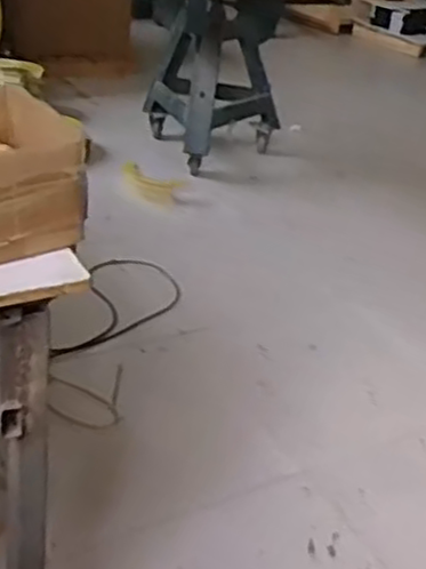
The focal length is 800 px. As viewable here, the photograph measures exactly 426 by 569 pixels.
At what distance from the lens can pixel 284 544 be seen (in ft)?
5.486

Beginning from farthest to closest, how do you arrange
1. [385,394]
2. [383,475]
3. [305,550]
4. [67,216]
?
[385,394] > [383,475] > [305,550] > [67,216]

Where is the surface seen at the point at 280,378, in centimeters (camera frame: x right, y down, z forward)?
(18.0, 25.0, 218.0)

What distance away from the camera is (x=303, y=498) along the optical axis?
5.803 ft

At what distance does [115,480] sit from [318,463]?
1.502 feet

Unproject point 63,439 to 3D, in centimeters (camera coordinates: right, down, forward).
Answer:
(-34.6, 35.5, 188.6)

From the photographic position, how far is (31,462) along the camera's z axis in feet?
3.863

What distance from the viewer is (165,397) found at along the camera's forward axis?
2072 mm

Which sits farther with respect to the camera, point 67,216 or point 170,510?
point 170,510

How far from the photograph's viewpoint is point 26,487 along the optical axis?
1.196 m

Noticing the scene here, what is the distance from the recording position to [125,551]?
158.3cm

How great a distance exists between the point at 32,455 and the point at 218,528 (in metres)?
0.658

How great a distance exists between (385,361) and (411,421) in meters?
0.319

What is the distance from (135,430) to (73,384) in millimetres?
192

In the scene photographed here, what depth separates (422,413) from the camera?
6.758ft

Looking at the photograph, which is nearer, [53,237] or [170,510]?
[53,237]

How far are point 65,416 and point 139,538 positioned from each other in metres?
0.409

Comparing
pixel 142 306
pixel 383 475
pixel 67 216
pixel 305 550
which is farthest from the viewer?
pixel 142 306

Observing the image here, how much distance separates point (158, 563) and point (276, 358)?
80.6 cm

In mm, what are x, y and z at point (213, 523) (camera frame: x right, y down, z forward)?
(-1, 495, 1719)

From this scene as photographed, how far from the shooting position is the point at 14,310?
999mm

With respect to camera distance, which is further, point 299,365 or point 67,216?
point 299,365

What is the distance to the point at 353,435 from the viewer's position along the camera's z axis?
6.419 feet
